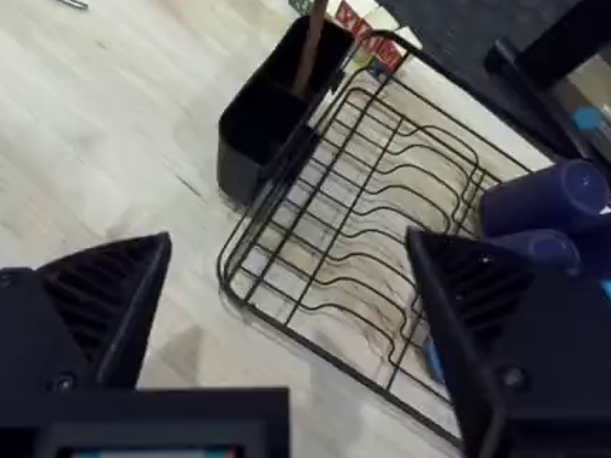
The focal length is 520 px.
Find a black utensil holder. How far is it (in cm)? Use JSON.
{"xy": [264, 136], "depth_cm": 51.4}
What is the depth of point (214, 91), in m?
0.543
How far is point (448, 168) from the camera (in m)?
0.584
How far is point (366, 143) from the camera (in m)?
0.567
